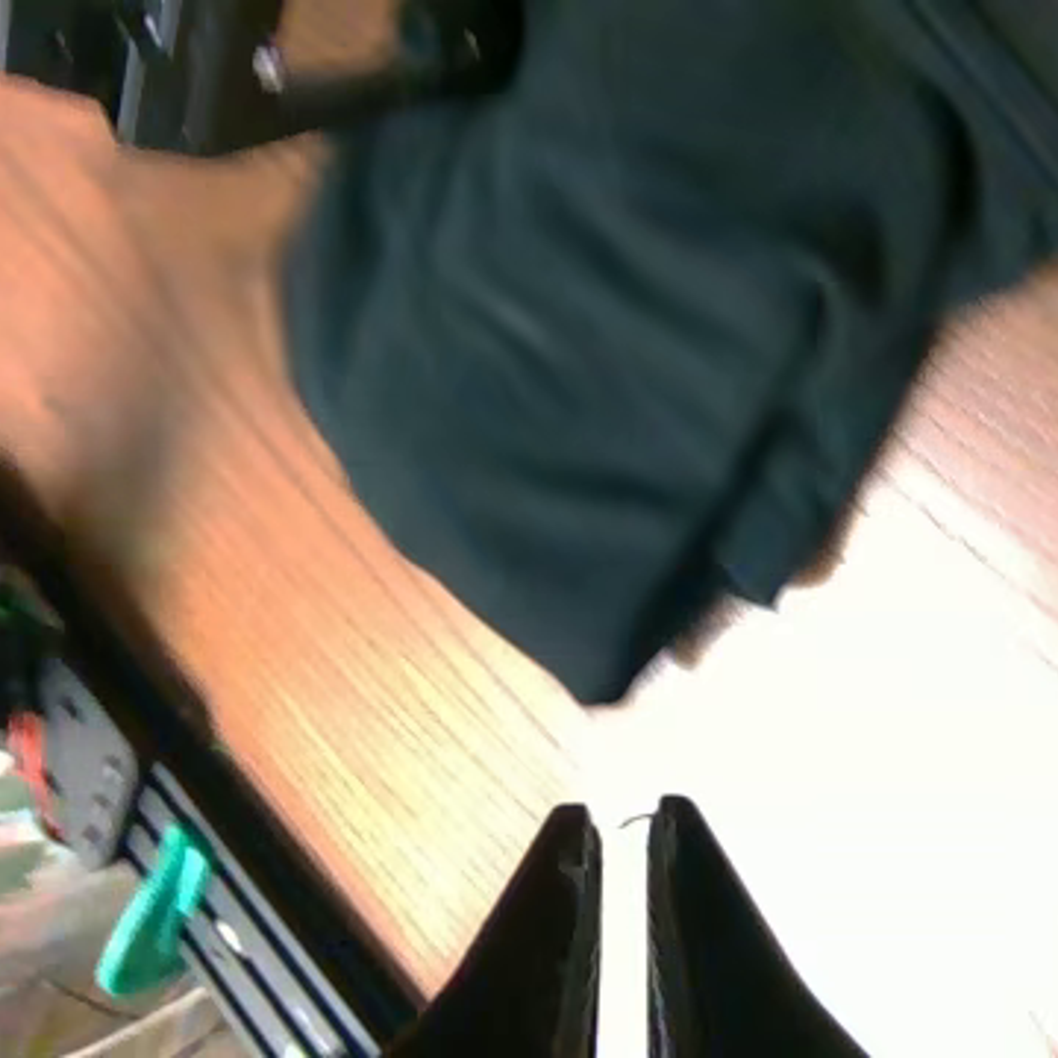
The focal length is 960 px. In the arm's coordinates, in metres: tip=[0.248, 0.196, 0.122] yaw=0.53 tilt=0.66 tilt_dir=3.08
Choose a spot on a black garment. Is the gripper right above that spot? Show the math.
Black garment: at (633, 260)
Going straight down, the gripper lands at: (959, 644)
Gap right in the image ≈ -0.077 m
Gap up in the image ≈ 0.088 m
Image right, in the arm's axes = (cos(yaw), sin(yaw)) = (cos(0.53), sin(0.53)) = (0.863, 0.506)
Image up, in the arm's axes = (-sin(yaw), cos(yaw)) = (-0.506, 0.863)
Move = gap right × image right + gap up × image up = -0.077 × (0.863, 0.506) + 0.088 × (-0.506, 0.863) = (-0.111, 0.037) m
Target = tip + move = (0.248, 0.196) + (-0.111, 0.037) = (0.137, 0.233) m
Length of the move = √((-0.111)² + 0.037²) = 0.117 m
Lined up (within 0.02 m)? 0.117 ≥ 0.02, so no
